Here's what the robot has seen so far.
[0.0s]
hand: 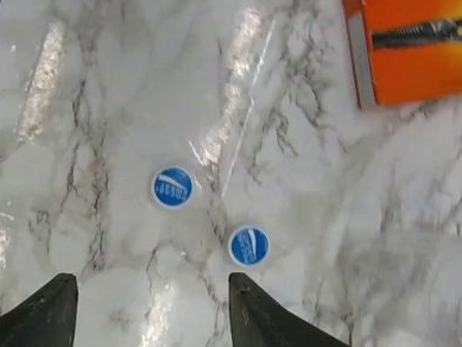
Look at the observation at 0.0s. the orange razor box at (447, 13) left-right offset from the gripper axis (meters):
right: 0.186
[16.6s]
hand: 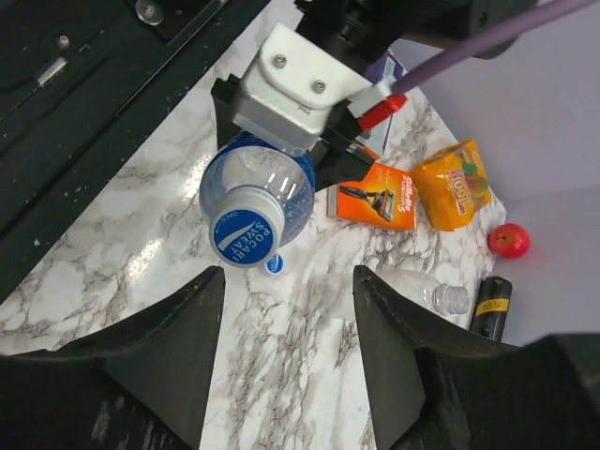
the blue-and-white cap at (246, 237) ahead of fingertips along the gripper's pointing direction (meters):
0.013
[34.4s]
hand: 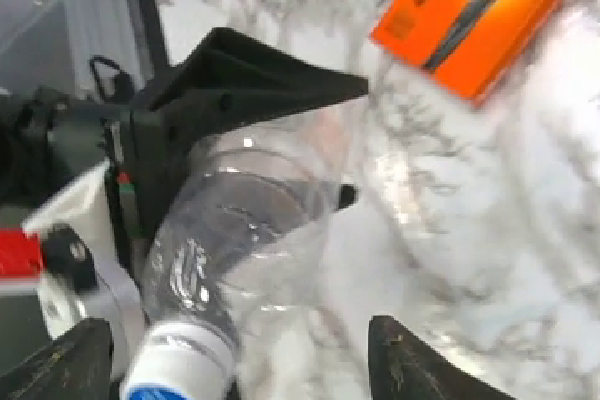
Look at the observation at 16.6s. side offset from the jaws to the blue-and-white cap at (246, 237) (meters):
left: 0.017
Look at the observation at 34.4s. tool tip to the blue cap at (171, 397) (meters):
0.064
